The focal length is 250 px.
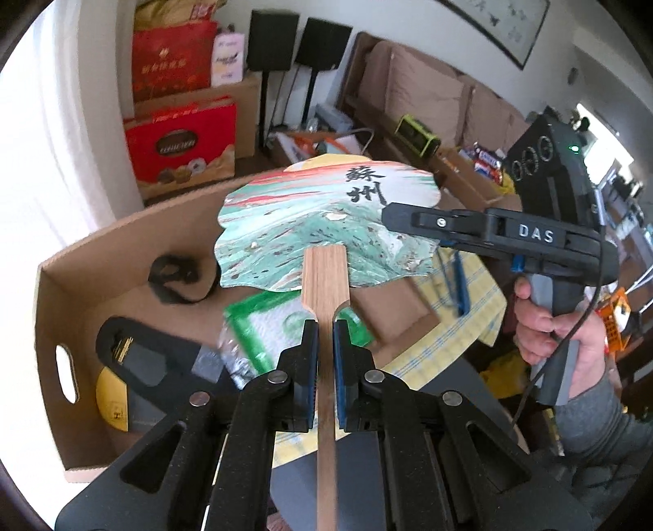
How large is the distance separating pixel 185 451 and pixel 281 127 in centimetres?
115.0

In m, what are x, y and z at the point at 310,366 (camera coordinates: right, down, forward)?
(-0.005, 0.037, 0.086)

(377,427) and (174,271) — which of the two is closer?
(377,427)

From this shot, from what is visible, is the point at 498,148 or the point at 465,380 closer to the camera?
the point at 465,380

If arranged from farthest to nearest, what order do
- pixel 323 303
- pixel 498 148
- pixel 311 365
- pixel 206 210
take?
pixel 498 148, pixel 206 210, pixel 323 303, pixel 311 365

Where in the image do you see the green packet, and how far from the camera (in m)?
(248, 326), 0.271 m

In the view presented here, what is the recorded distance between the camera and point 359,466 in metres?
0.220

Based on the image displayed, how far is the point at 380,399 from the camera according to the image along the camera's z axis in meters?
0.071

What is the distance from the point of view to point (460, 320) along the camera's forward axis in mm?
354

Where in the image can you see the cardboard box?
[56, 326]

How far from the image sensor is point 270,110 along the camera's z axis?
39.59 inches

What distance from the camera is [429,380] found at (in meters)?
0.286

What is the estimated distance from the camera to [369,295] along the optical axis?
0.297 meters

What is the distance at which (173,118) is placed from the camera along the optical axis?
44.8 cm

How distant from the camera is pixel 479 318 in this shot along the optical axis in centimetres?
36.5

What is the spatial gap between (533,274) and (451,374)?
233 mm

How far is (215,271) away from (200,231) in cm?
6.1

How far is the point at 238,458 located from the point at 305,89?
126.1 cm

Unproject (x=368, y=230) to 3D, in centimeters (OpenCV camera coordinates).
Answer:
(2.9, -2.1, 16.2)
